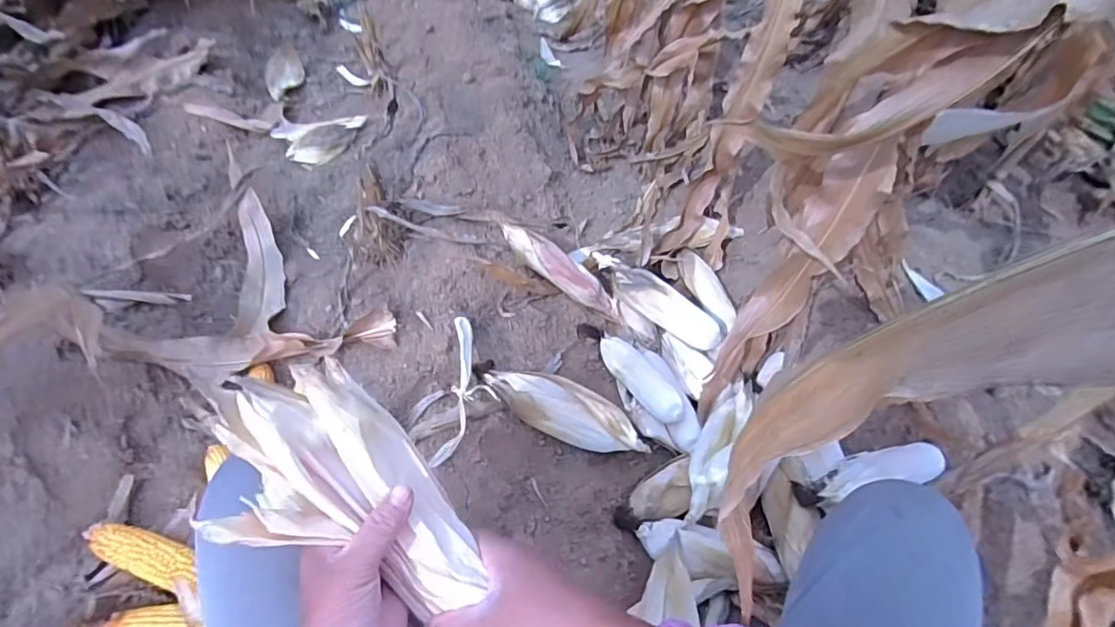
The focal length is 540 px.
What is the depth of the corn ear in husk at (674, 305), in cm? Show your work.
Endpoints: (614, 269), (720, 344)
Real span ≈ 25.8 cm
Span in the image = √((720 - 614)² + (344 - 269)²) = 130 px
Depth = focal length · real span / span in the image = 540 · 25.8 / 130 = 107.2 cm
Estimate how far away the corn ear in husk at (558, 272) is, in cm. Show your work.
Endpoints: (500, 224), (616, 312)
Real span ≈ 30.6 cm
Span in the image = √((616 - 500)² + (312 - 224)²) = 146 px
Depth = focal length · real span / span in the image = 540 · 30.6 / 146 = 113.2 cm
